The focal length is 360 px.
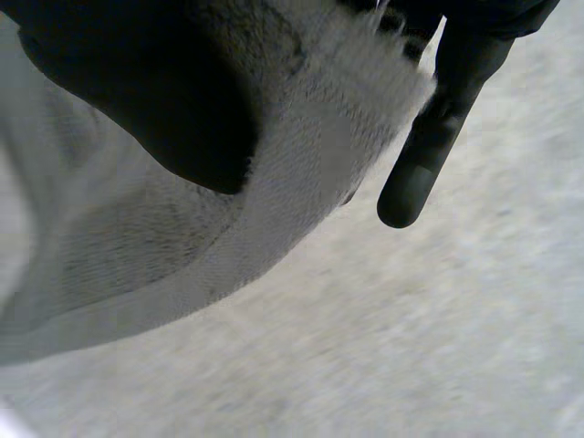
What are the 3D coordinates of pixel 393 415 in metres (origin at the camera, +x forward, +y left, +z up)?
(0.631, -0.186, -0.353)

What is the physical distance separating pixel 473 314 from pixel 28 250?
28.89 inches

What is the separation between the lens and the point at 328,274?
59.1 cm

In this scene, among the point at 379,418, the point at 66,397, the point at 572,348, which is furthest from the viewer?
the point at 572,348

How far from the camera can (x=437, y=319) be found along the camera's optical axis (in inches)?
25.58

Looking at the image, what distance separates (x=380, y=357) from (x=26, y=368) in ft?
1.747

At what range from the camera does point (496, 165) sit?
677 millimetres

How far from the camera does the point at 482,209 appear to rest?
2.199 feet

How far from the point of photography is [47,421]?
19.22 inches

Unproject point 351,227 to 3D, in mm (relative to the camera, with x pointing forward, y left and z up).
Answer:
(600, -105, -19)

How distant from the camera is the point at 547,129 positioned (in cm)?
70.7

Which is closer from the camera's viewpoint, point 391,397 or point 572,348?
point 391,397

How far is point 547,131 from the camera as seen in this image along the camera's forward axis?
70.7 centimetres

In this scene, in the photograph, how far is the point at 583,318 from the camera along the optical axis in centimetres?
74.4

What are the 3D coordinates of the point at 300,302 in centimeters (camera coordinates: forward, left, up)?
(58.0, -1.9, -13.9)

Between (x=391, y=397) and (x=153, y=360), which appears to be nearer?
(x=153, y=360)

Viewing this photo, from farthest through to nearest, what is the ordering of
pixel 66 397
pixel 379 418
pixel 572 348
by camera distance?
pixel 572 348 > pixel 379 418 > pixel 66 397

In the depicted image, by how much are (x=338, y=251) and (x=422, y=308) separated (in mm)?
195

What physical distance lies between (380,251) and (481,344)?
28.4 centimetres

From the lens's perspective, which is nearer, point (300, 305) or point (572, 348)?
point (300, 305)

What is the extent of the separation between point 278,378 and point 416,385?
0.259 m

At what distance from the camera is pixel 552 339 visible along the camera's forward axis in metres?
0.724

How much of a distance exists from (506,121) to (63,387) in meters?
0.859
